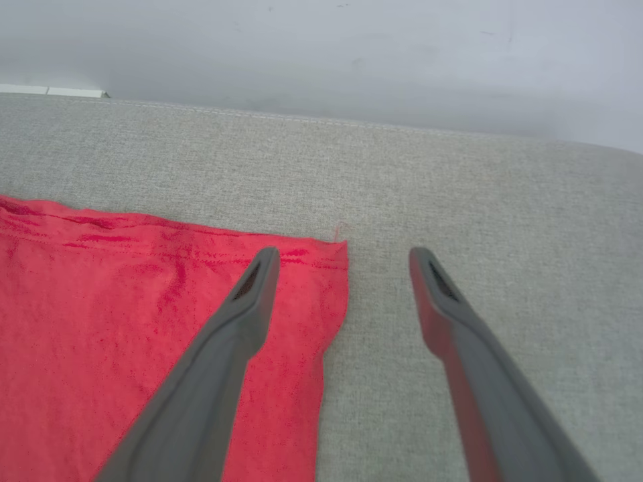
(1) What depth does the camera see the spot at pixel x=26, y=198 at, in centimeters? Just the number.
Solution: 22.3
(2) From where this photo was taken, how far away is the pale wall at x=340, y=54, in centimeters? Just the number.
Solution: 32.4
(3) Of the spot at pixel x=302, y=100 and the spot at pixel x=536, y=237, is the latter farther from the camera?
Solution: no
